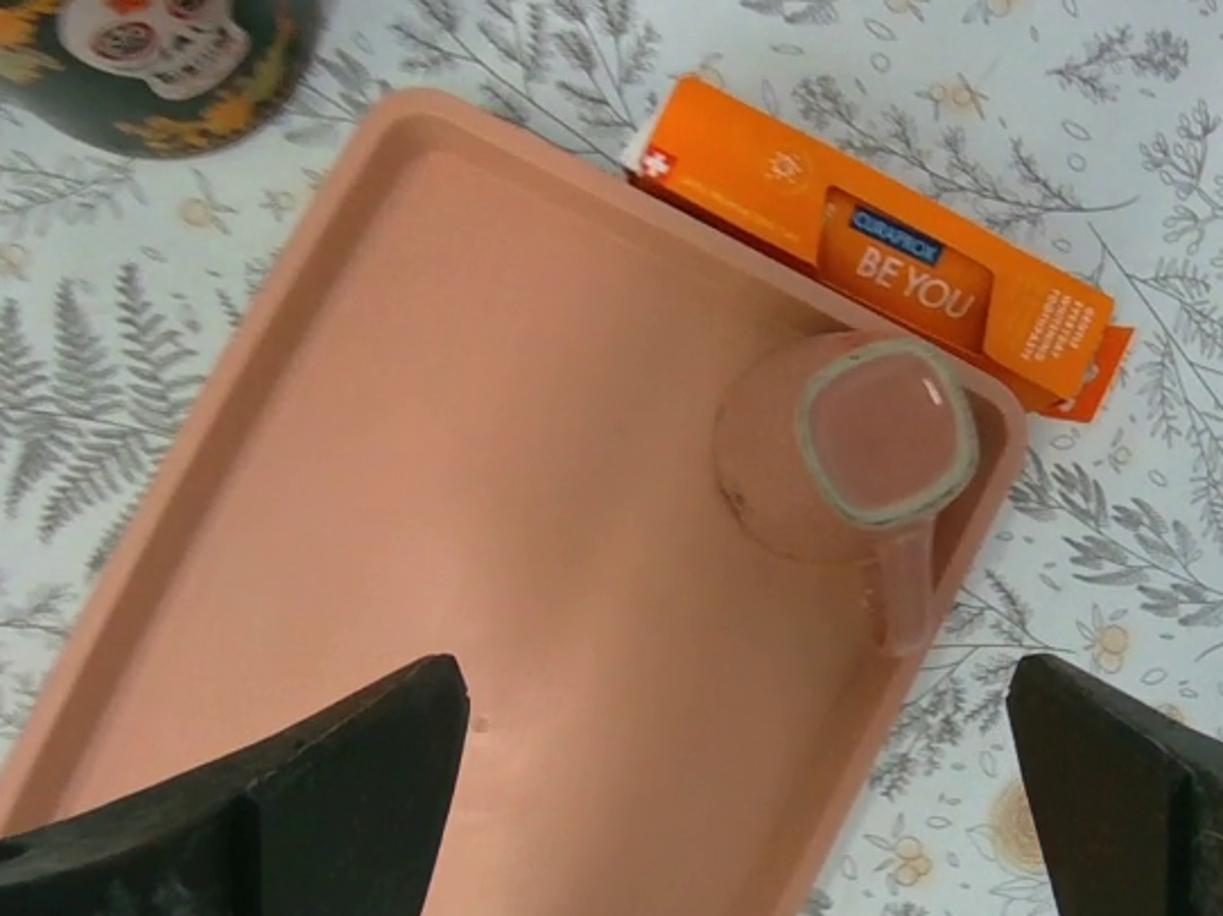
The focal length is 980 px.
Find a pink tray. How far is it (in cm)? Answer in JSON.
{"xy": [435, 491], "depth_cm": 31.0}
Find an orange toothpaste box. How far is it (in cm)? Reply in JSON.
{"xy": [722, 159], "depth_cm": 29.9}
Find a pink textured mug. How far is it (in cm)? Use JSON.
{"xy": [842, 435], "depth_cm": 23.4}
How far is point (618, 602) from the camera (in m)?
0.32
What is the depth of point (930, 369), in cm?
23.6
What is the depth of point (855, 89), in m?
0.34
